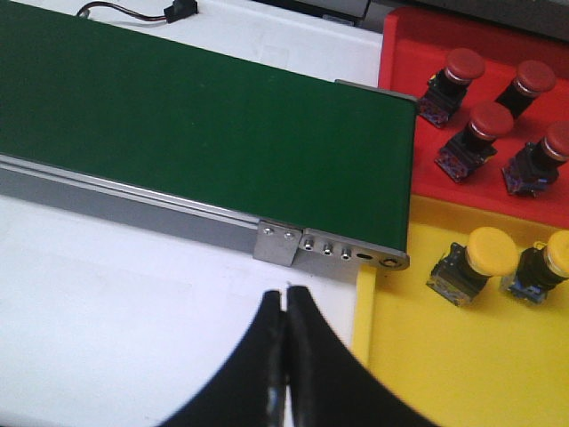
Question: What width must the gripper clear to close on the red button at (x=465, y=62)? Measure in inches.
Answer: 1.4 inches

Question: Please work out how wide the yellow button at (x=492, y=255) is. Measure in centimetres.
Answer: 3.6 centimetres

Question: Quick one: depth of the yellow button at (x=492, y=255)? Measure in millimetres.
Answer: 317 millimetres

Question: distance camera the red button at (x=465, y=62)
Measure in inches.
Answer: 16.3 inches

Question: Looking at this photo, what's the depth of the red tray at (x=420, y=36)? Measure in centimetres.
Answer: 52.5 centimetres

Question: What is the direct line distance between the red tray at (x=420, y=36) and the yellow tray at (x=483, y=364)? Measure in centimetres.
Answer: 37.0 centimetres

